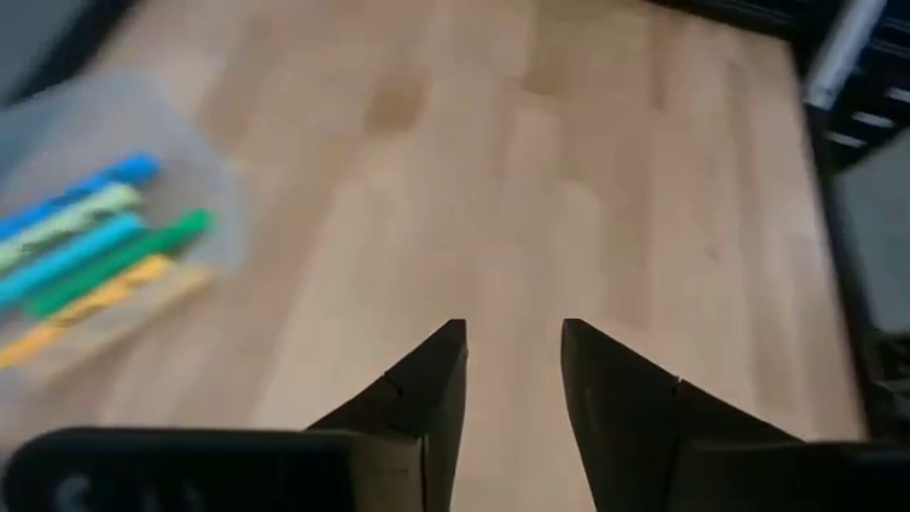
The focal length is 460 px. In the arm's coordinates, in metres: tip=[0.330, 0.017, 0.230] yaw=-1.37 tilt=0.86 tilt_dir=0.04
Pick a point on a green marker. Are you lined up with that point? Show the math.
Green marker: at (172, 236)
Going straight down, the gripper lands at: (410, 450)
Error right in the picture: about -0.183 m
Error up in the picture: about 0.137 m
Picture right, in the arm's axes = (cos(yaw), sin(yaw)) = (cos(-1.37), sin(-1.37)) = (0.199, -0.980)
Picture up, in the arm's axes = (-sin(yaw), cos(yaw)) = (0.980, 0.199)
Move = error right * picture right + error up * picture up = -0.183 * (0.199, -0.980) + 0.137 * (0.980, 0.199) = (0.098, 0.207) m
New position = tip + move = (0.330, 0.017) + (0.098, 0.207) = (0.428, 0.224) m
Distance to move = sqrt(0.098^2 + 0.207^2) = 0.229 m
Lined up (within 0.02 m)? 0.229 >= 0.02, so no
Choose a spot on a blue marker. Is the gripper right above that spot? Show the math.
Blue marker: at (137, 168)
Going straight down, the gripper lands at: (410, 450)
Error right in the picture: about -0.223 m
Error up in the picture: about 0.192 m
Picture right, in the arm's axes = (cos(yaw), sin(yaw)) = (cos(-1.37), sin(-1.37)) = (0.199, -0.980)
Picture up, in the arm's axes = (-sin(yaw), cos(yaw)) = (0.980, 0.199)
Move = error right * picture right + error up * picture up = -0.223 * (0.199, -0.980) + 0.192 * (0.980, 0.199) = (0.144, 0.257) m
New position = tip + move = (0.330, 0.017) + (0.144, 0.257) = (0.474, 0.274) m
Distance to move = sqrt(0.144^2 + 0.257^2) = 0.295 m
Lined up (within 0.02 m)? 0.295 >= 0.02, so no
